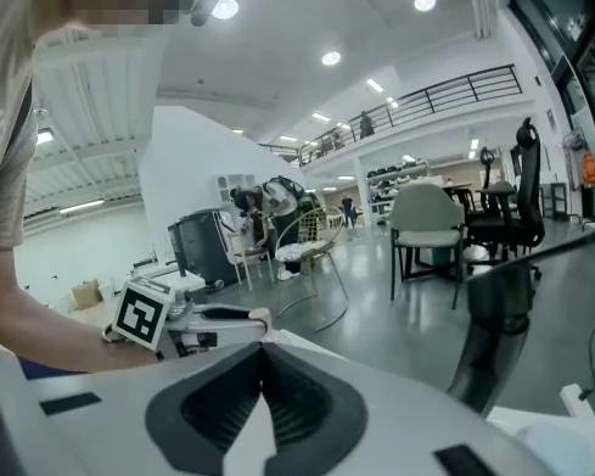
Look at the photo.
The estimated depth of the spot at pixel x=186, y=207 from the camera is 2.7 meters.
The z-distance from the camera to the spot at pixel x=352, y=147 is 5.3 meters.
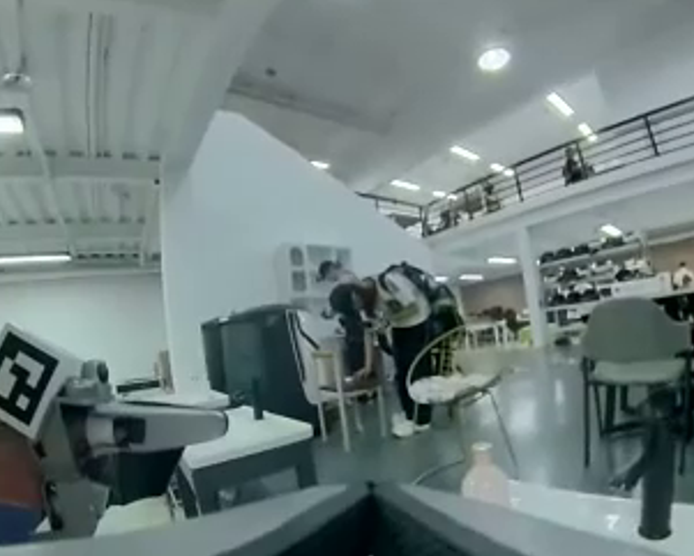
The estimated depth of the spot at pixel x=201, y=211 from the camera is 3.3 meters.
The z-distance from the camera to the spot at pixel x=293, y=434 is 1.1 meters.
